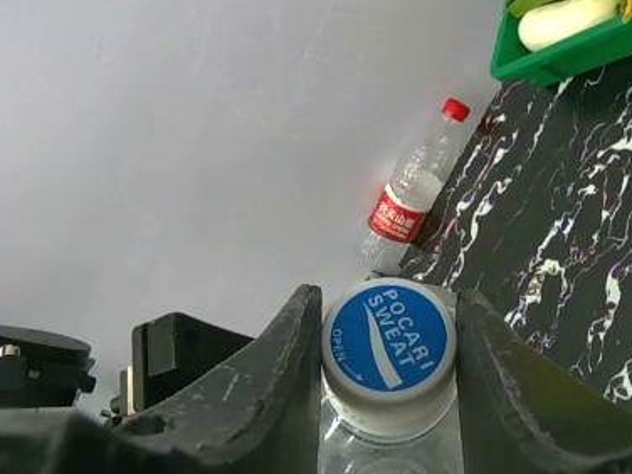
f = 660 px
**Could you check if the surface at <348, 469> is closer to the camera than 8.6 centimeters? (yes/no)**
no

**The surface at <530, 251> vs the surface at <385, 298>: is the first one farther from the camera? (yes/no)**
yes

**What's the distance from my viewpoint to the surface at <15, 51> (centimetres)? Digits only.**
70.5

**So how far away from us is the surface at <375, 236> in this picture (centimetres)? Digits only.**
84.0

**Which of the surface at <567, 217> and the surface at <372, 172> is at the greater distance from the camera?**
surface at <372, 172>

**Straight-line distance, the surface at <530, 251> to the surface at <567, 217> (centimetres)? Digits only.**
5.3

